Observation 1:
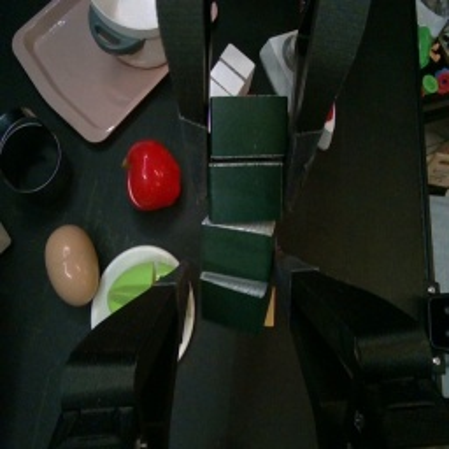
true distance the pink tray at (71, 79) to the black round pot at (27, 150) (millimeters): 82
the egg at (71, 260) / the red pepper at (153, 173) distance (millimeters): 95
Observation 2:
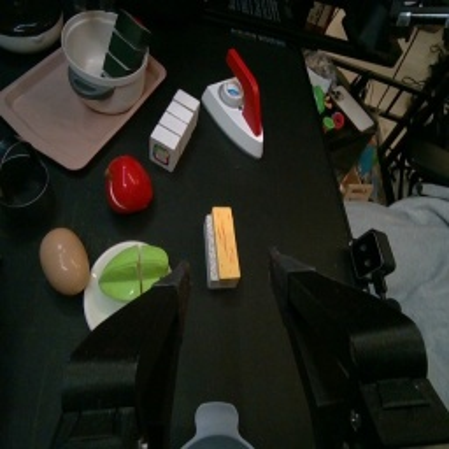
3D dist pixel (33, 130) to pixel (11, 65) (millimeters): 102
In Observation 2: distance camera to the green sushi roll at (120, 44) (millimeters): 370
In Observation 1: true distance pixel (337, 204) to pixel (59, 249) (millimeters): 299
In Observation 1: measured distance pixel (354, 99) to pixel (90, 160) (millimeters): 339
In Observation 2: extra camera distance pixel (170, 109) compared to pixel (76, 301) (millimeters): 102
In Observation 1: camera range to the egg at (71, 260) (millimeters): 245
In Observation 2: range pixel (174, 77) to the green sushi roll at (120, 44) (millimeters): 114
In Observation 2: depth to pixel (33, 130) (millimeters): 367
